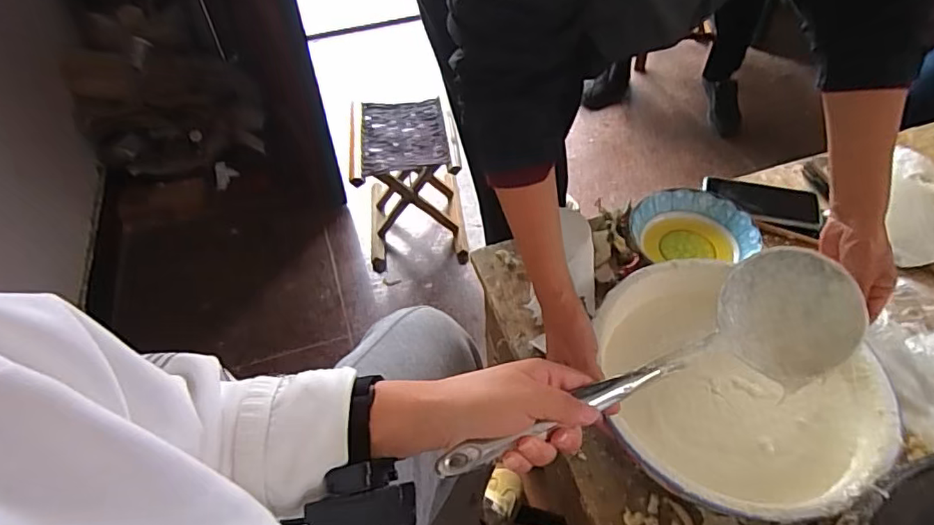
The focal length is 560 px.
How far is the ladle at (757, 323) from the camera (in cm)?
43.3
